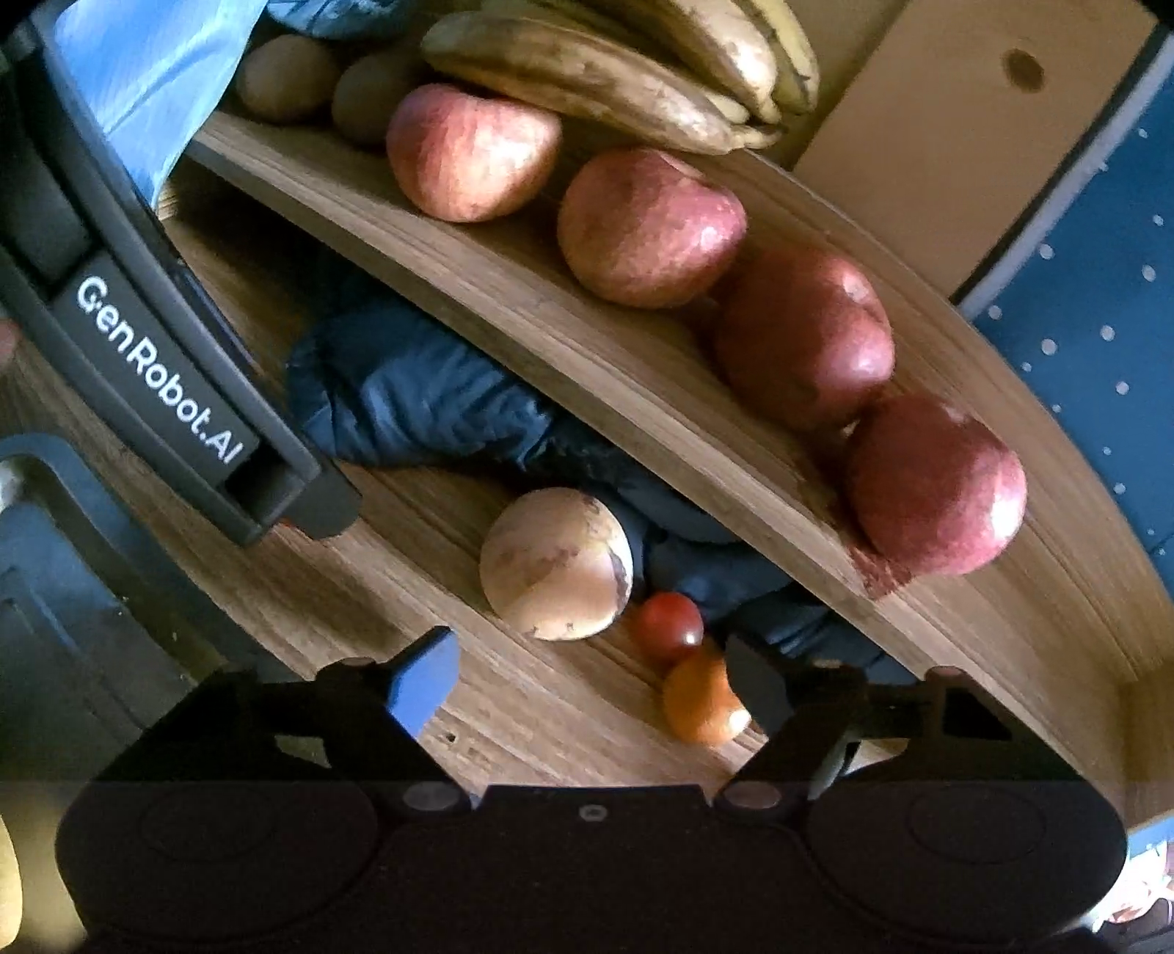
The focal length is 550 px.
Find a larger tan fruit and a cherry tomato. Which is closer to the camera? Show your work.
Larger tan fruit: pixel (556, 558), depth ≈ 15.7 cm
Cherry tomato: pixel (666, 630), depth ≈ 18.5 cm
Comparison: 15.7 < 18.5
Closer: larger tan fruit
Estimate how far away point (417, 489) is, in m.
0.194
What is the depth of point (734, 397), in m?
0.189
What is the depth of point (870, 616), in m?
0.162
